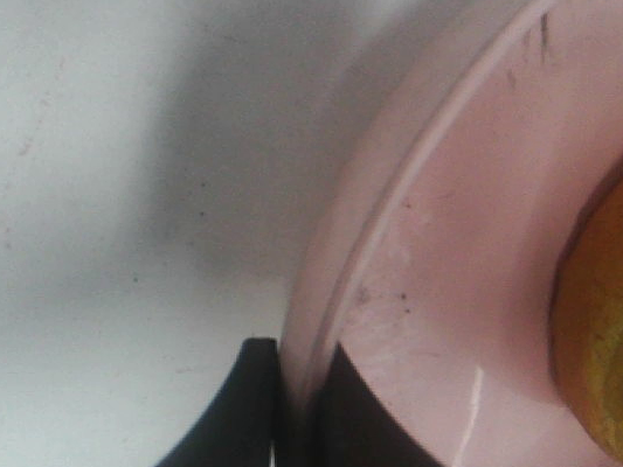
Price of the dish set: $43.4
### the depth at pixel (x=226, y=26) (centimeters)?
13.5

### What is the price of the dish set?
The dish set costs $43.4.

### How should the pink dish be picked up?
Grip it gently by the rim and keep it level so that nothing slides out.

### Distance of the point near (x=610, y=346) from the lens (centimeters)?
12.5

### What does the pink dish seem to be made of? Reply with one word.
Plastic

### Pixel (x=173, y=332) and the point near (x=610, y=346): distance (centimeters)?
10.3

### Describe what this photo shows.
A close-up view shows part of a pink, round-edged dish on a pale, speckled surface, with a rounded orange-brown object partly in view inside it at the right. Dark gripper tips are at the bottom, on either side of the dish's rim. The picture is somewhat blurry, and a soft shadow falls on the surface to the left.

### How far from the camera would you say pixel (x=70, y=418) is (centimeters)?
14.9

